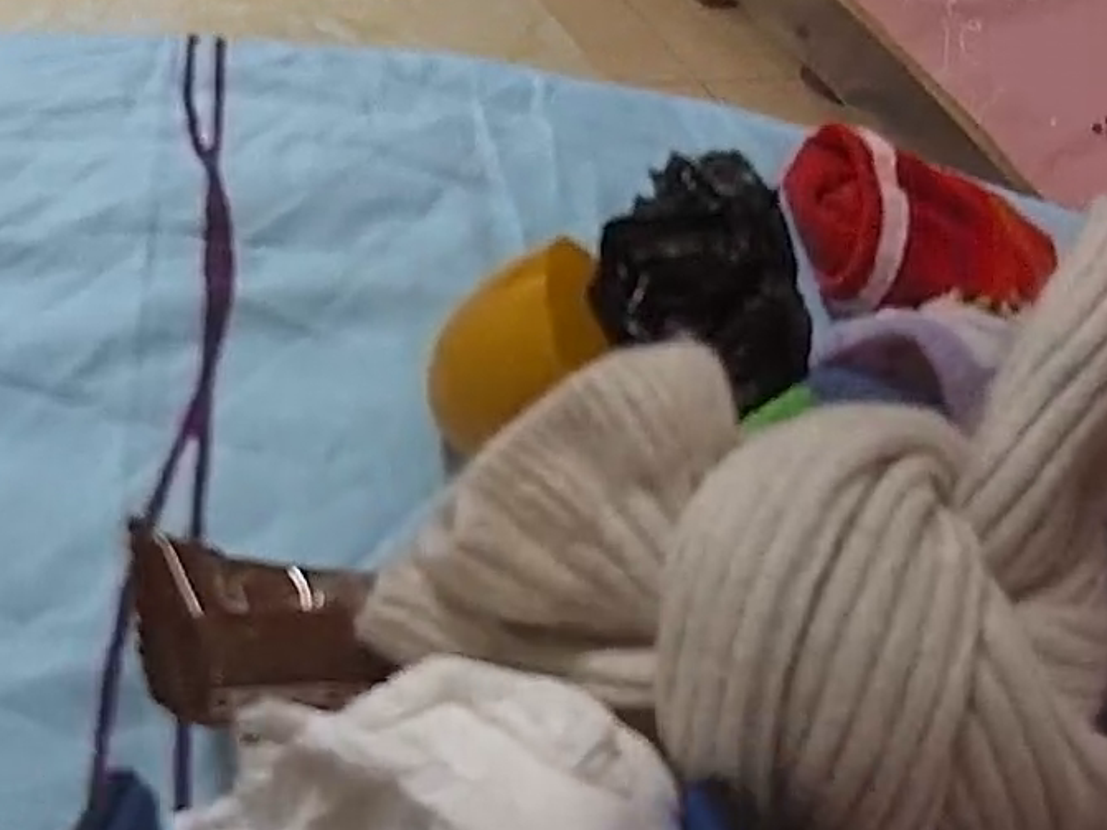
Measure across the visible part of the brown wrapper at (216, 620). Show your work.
Actual span ≈ 3.0 cm
Edges: (137, 628), (360, 606)
Span in the image = √((360 - 137)² + (628 - 606)²) = 224 px
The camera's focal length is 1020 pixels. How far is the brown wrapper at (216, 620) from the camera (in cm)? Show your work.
Depth = focal length × actual span / span in the image = 1020 × 3.0 / 224 = 13.7 cm
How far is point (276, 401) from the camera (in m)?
0.175
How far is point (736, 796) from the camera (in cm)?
10.8
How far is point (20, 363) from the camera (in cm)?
16.8
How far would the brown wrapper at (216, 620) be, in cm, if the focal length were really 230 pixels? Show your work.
Depth = focal length × actual span / span in the image = 230 × 3.0 / 224 = 3.1 cm
